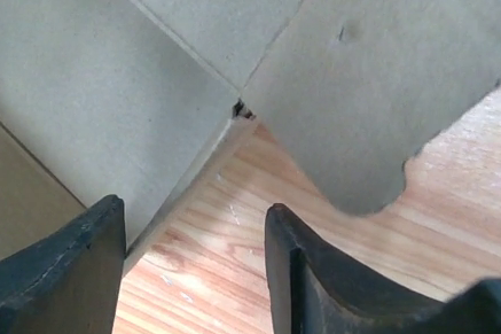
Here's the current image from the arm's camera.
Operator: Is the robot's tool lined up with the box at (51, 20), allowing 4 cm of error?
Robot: nope
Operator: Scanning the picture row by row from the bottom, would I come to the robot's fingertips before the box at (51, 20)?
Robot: yep
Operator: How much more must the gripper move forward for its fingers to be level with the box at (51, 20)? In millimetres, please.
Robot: 85
